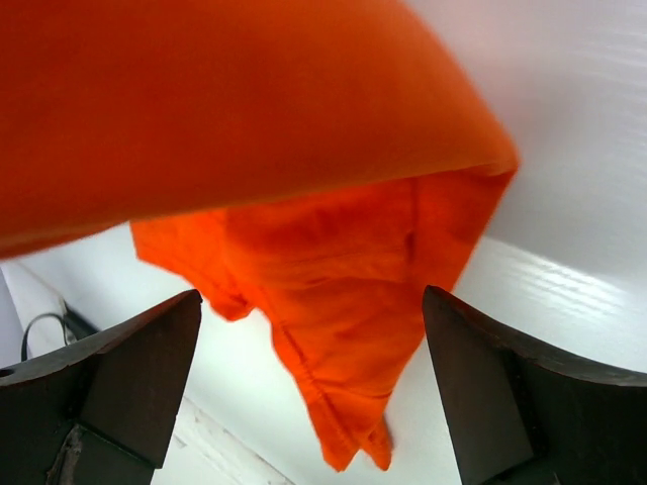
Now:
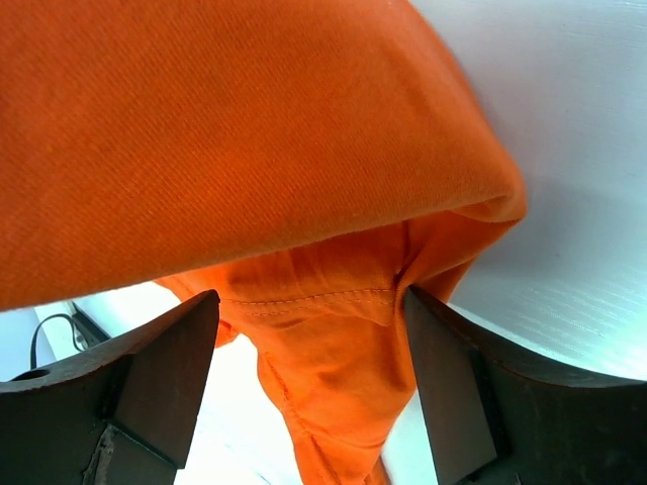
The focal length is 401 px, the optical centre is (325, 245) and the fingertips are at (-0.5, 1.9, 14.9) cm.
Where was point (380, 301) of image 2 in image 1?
[395, 259]
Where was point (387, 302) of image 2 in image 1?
[401, 259]
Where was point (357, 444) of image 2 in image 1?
[368, 394]
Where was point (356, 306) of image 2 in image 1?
[373, 265]
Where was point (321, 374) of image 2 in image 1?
[337, 332]
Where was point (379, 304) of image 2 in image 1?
[394, 262]
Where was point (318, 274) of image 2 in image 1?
[341, 236]
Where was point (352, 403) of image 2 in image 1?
[365, 356]
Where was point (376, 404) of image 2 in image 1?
[388, 353]
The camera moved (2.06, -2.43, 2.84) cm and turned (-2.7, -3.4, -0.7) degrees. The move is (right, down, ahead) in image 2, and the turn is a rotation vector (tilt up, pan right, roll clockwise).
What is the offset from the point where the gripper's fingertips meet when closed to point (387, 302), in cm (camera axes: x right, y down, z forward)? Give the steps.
In image 1: (401, 259)
Lens distortion: small
Without the rotation = (401, 259) rotated by (2.7, 3.4, 0.7) degrees = (426, 241)
Shift in y = 241 − 302 = -61 px
Pixels from centre = 241 − 245 = -4 px
Depth = (focal length × move down − pixels from centre × move ahead) / shift = (401 × (-2.43) − (-4) × 2.84) / (-61) = (-974.43 − (-11.36)) / (-61) = -963.07 / (-61) = 15.8 cm
Right of the camera = (x − centre x) × depth / focal length = (387 − 325) × 15.8 / 401 = 2.4 cm
Down from the camera = (y − centre y) × depth / focal length = (302 − 245) × 15.8 / 401 = 2.2 cm
From the fingertips = (right, down, depth) − fingertips = (2.4, 2.2, 15.8) − (-0.5, 1.9, 14.9) = (2.9, 0.3, 0.9) cm
Between the fingers? maybe
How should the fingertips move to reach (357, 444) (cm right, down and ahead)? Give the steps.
In image 1: (368, 394)
Lens distortion: small
Without the rotation = (368, 394) rotated by (2.7, 3.4, 0.7) degrees = (390, 375)
Shift in y = 375 − 444 = -69 px
Pixels from centre = 375 − 245 = 130 px
Depth = (focal length × move down − pixels from centre × move ahead) / shift = (401 × (-2.43) − 130 × 2.84) / (-69) = (-974.43 − 369.2) / (-69) = -1343.63 / (-69) = 19.5 cm
Right of the camera = (x − centre x) × depth / focal length = (357 − 325) × 19.5 / 401 = 1.6 cm
Down from the camera = (y − centre y) × depth / focal length = (444 − 245) × 19.5 / 401 = 9.7 cm
From the fingertips = (right, down, depth) − fingertips = (1.6, 9.7, 19.5) − (-0.5, 1.9, 14.9) = (2.1, 7.8, 4.6) cm
Between the fingers? no
